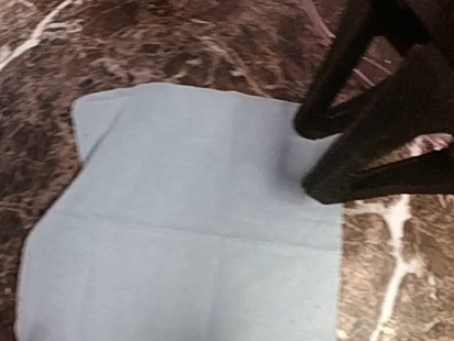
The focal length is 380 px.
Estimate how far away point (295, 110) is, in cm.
18.5
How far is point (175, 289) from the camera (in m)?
0.152
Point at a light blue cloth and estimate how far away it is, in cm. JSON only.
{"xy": [184, 260], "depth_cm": 15.6}
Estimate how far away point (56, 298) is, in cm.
14.6
